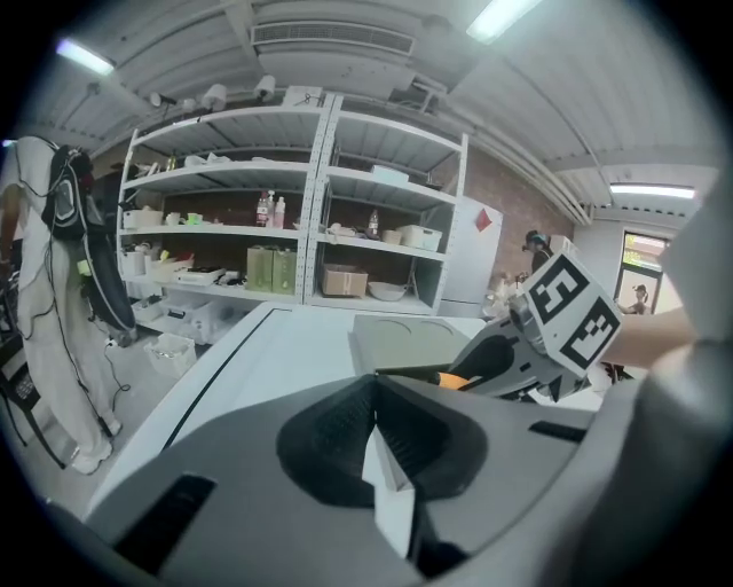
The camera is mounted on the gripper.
Operator: How far does the camera sit from the orange handle at [452, 377]?
Robot: 18.6 cm
Operator: As seen in the photo, which lies farther from the camera: the spot at pixel [470, 281] or the spot at pixel [415, 250]?
Robot: the spot at pixel [470, 281]
Operator: how far away is the spot at pixel [404, 235] from the camera in this shot
Robot: 121.1 cm
Operator: Looking at this photo, what's the depth of the spot at pixel [356, 172]?
Robot: 94.8 cm
Operator: Tell me how far into the scene the spot at pixel [514, 258] sits, measured from the camera.
Robot: 207.5 cm
Operator: depth of the spot at pixel [373, 185]
Robot: 105.7 cm
Operator: Tell me how far it is between the spot at pixel [332, 226] and the orange handle at [452, 377].
Robot: 110.0 cm
Operator: Tell me how far into the scene the spot at pixel [332, 226] sits, measured from the camera.
Robot: 108.2 cm
